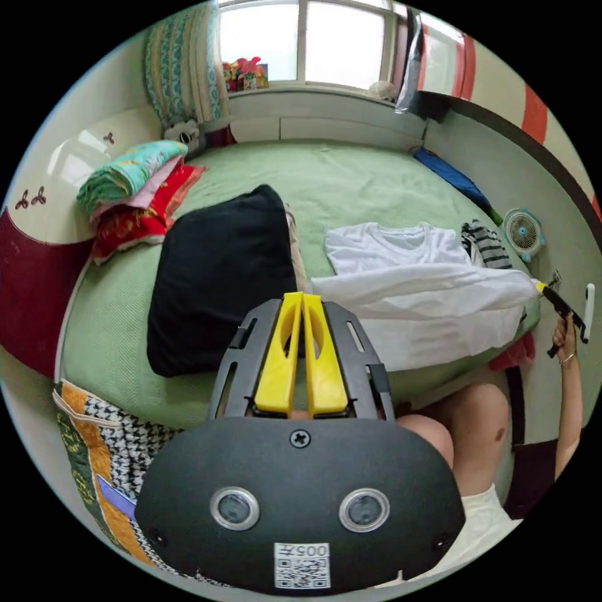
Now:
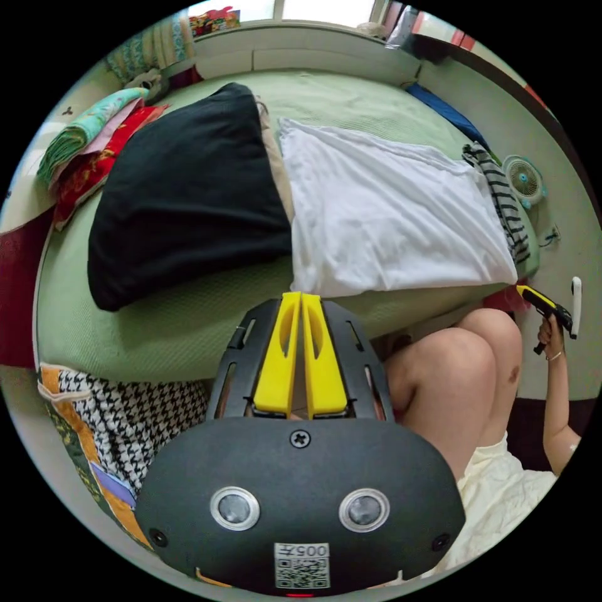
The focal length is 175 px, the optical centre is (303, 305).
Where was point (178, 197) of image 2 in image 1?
[229, 310]
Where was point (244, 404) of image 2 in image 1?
on the gripper
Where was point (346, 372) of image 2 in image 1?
on the gripper
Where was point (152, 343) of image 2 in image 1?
[194, 404]
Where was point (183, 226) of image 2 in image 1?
[233, 334]
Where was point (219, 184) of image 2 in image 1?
[259, 302]
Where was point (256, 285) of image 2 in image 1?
hidden
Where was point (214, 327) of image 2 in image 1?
hidden
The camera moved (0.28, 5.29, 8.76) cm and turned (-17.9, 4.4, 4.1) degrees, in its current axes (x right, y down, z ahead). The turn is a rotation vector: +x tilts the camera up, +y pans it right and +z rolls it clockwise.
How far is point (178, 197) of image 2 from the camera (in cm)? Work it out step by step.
Same point in image 1: (229, 310)
Lens distortion: too large to triangulate
Depth by eye ≈ 13.1 cm
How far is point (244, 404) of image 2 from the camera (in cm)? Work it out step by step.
Same point in image 1: it moves with the camera, so can't triangulate
Depth by eye ≈ 6.0 cm
